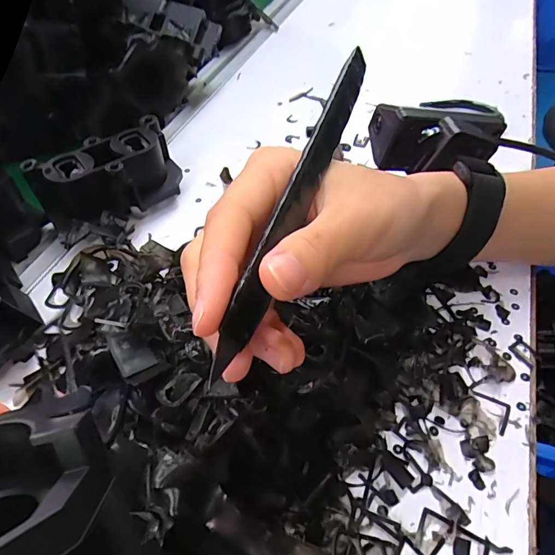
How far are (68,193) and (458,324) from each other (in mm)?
262

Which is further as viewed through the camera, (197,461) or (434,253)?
(434,253)

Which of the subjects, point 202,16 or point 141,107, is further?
point 202,16

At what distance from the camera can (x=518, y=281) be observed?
0.876 ft

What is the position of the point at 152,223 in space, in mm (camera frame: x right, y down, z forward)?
(-94, -40, 314)

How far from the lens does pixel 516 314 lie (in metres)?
0.252

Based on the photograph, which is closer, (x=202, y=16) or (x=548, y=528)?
(x=548, y=528)

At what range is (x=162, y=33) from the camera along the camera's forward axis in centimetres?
39.1

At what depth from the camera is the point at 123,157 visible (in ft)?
0.926

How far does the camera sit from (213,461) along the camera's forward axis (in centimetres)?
17.5

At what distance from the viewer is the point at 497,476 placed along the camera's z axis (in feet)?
0.642

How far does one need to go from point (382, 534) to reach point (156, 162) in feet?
0.874

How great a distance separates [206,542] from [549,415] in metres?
0.783

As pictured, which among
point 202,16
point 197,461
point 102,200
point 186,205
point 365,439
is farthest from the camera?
point 202,16

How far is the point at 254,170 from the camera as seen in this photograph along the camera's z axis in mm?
147

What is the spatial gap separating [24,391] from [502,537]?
241 millimetres

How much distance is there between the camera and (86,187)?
0.281 meters

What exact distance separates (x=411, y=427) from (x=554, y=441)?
2.220 ft

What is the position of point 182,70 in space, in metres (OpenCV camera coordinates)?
(-0.084, -0.181, 0.369)

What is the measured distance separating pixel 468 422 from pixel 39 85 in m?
0.392

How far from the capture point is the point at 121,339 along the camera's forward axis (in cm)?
22.2

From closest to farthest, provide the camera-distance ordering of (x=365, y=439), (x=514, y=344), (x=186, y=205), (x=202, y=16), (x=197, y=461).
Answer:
(x=197, y=461) < (x=365, y=439) < (x=514, y=344) < (x=186, y=205) < (x=202, y=16)

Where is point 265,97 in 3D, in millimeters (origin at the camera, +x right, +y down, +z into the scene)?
(-11, -178, 417)
